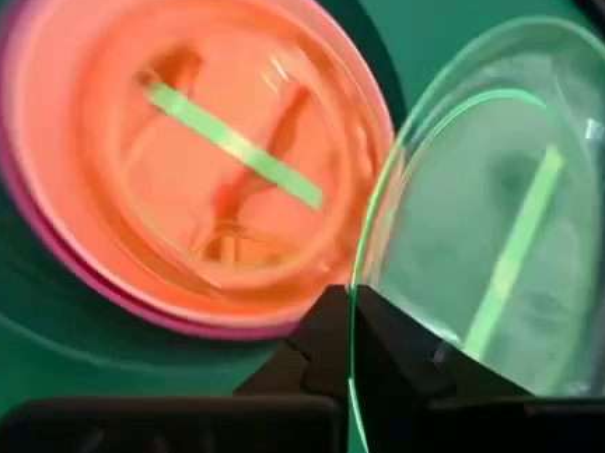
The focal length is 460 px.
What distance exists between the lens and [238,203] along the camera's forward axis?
218 mm

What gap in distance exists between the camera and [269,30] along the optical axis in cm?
24.4

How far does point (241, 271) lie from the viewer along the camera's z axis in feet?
0.661

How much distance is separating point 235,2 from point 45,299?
0.560 ft

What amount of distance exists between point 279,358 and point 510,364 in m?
0.112

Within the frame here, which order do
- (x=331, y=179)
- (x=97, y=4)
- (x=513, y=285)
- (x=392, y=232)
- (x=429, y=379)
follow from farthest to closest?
1. (x=331, y=179)
2. (x=97, y=4)
3. (x=513, y=285)
4. (x=392, y=232)
5. (x=429, y=379)

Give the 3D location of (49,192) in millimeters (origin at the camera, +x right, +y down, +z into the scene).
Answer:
(-92, -12, 165)

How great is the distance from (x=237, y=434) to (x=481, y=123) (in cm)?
11.7

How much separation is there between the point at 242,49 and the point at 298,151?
62 millimetres

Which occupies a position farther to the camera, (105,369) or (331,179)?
(331,179)

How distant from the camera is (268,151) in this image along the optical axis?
235 millimetres

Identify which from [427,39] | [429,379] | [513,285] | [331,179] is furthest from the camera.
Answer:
[427,39]

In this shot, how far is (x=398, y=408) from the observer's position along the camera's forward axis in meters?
0.069

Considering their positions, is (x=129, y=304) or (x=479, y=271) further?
(x=129, y=304)

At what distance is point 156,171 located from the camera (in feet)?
0.662

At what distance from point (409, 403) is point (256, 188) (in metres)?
0.172

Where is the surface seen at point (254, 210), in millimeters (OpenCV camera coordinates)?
(-23, -8, 220)

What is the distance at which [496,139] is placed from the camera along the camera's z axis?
0.432 feet

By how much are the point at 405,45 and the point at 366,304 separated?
0.976 feet

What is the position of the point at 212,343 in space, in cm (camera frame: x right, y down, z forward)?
(-3.9, 5.1, 19.8)

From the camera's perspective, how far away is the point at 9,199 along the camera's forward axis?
6.71 inches

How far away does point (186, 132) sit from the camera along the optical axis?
0.710 ft

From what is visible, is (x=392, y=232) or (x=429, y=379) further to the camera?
(x=392, y=232)
